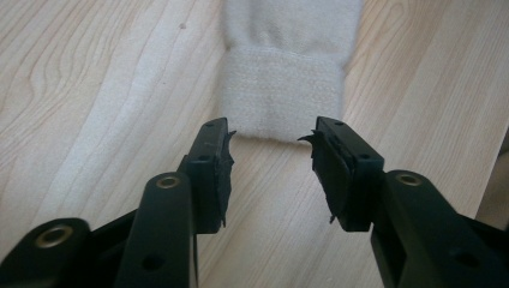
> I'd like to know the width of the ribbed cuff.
Approximately 8.1 cm
